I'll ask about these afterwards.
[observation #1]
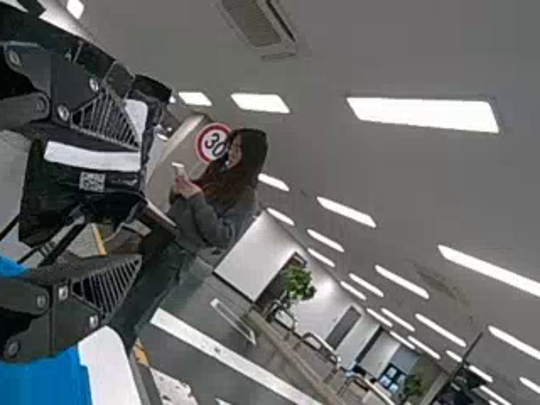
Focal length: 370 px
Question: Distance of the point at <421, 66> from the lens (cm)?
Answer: 241 centimetres.

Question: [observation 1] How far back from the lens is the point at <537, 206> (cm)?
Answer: 273 centimetres.

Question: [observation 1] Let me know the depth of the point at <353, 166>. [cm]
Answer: 419 centimetres.

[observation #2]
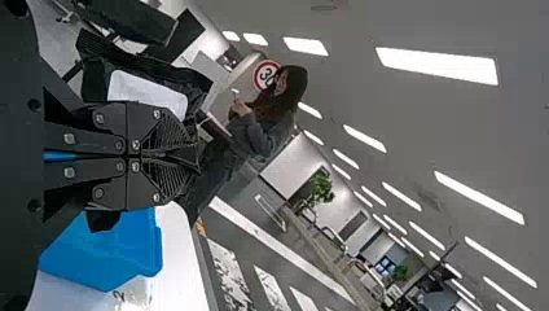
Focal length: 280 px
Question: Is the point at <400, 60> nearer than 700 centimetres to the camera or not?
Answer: Yes.

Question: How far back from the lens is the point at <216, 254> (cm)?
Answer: 269 centimetres.

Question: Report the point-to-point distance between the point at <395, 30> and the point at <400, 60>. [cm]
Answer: 33 centimetres.

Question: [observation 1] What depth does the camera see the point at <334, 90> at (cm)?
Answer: 327 centimetres.

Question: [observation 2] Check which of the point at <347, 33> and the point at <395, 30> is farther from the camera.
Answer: The point at <347, 33>.

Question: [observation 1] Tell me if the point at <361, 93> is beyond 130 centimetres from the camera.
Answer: Yes.

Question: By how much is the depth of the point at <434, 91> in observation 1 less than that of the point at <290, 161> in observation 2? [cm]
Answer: 483 centimetres.

